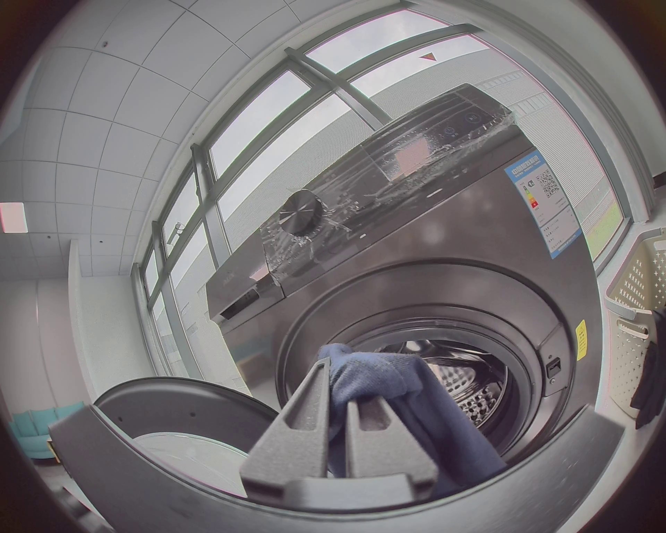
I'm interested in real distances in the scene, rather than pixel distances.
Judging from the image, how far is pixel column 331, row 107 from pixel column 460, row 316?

Roughly 147.2 cm

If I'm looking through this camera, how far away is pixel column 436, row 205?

Roughly 16.3 cm

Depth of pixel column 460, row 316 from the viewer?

Roughly 16.6 cm

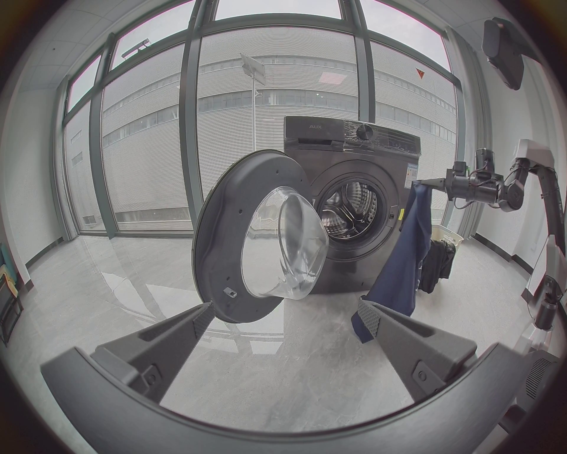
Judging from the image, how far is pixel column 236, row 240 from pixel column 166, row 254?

Roughly 128.7 cm

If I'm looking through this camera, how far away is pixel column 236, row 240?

Roughly 26.2 cm

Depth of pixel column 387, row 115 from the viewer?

Roughly 100.6 cm

